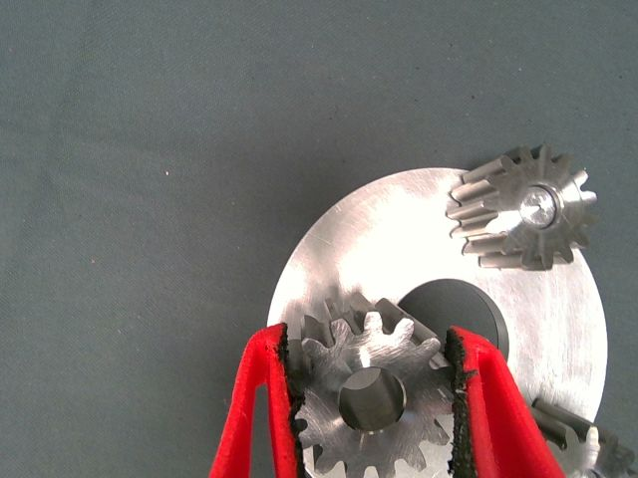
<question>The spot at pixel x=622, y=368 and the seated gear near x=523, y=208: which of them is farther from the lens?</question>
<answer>spot at pixel x=622, y=368</answer>
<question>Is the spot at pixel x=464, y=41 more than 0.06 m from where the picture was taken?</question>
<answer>yes</answer>
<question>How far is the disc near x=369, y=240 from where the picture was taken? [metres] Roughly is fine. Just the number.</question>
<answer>0.14</answer>
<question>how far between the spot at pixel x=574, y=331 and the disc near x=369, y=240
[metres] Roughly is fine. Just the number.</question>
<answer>0.09</answer>
